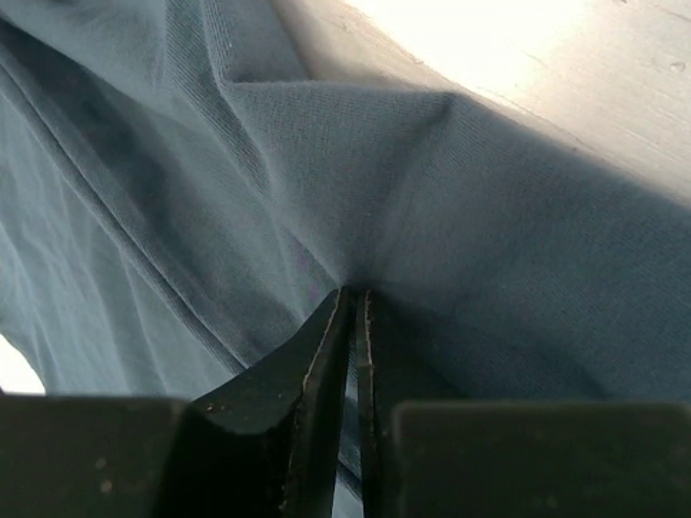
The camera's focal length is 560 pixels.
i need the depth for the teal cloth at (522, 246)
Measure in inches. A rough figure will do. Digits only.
4
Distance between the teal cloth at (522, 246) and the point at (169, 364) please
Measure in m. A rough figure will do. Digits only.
0.16
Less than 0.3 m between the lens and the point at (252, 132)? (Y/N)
Y.
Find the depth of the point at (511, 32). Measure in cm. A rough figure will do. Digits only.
10
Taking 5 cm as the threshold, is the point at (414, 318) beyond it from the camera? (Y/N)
Y.
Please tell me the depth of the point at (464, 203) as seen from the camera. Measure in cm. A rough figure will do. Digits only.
11
